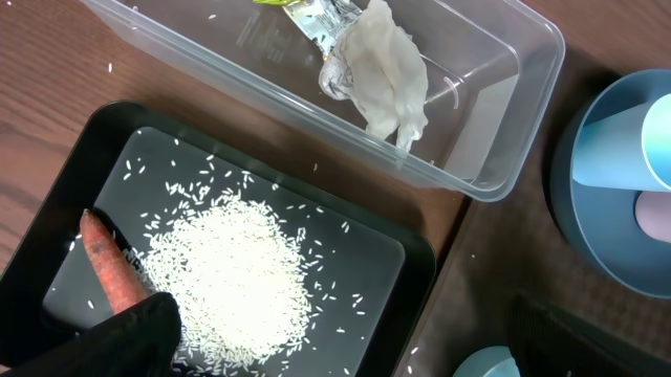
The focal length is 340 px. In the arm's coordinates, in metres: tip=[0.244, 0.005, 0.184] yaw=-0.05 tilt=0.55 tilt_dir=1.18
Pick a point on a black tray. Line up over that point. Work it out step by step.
Black tray: at (381, 266)
Spot straight below the gripper: (290, 241)
Offset right in the image ≈ 0.079 m
Offset up in the image ≈ -0.023 m
Image right, in the arm's axes = (cos(yaw), sin(yaw)) = (cos(-0.05), sin(-0.05)) = (0.999, -0.050)
Image up, in the arm's axes = (-sin(yaw), cos(yaw)) = (0.050, 0.999)
Move = offset right × image right + offset up × image up = 0.079 × (0.999, -0.050) + (-0.023) × (0.050, 0.999) = (0.078, -0.027) m
New position = tip + move = (0.244, 0.005) + (0.078, -0.027) = (0.322, -0.022) m
Length of the move = √(0.078² + (-0.027)²) = 0.083 m
Already lined up (within 0.02 m)? 0.083 ≥ 0.02, so no
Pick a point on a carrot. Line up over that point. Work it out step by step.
Carrot: at (122, 286)
Spot straight below the gripper: (290, 241)
Offset right in the image ≈ -0.120 m
Offset up in the image ≈ -0.030 m
Image right, in the arm's axes = (cos(yaw), sin(yaw)) = (cos(-0.05), sin(-0.05)) = (0.999, -0.050)
Image up, in the arm's axes = (-sin(yaw), cos(yaw)) = (0.050, 0.999)
Move = offset right × image right + offset up × image up = -0.120 × (0.999, -0.050) + (-0.030) × (0.050, 0.999) = (-0.121, -0.024) m
New position = tip + move = (0.244, 0.005) + (-0.121, -0.024) = (0.123, -0.019) m
Length of the move = √((-0.121)² + (-0.024)²) = 0.123 m
Already lined up (within 0.02 m)? 0.123 ≥ 0.02, so no
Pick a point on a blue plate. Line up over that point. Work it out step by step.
Blue plate: at (592, 209)
Spot straight below the gripper: (290, 241)
Offset right in the image ≈ 0.296 m
Offset up in the image ≈ 0.028 m
Image right, in the arm's axes = (cos(yaw), sin(yaw)) = (cos(-0.05), sin(-0.05)) = (0.999, -0.050)
Image up, in the arm's axes = (-sin(yaw), cos(yaw)) = (0.050, 0.999)
Move = offset right × image right + offset up × image up = 0.296 × (0.999, -0.050) + 0.028 × (0.050, 0.999) = (0.297, 0.013) m
New position = tip + move = (0.244, 0.005) + (0.297, 0.013) = (0.541, 0.018) m
Length of the move = √(0.297² + 0.013²) = 0.297 m
Already lined up (within 0.02 m)? 0.297 ≥ 0.02, so no
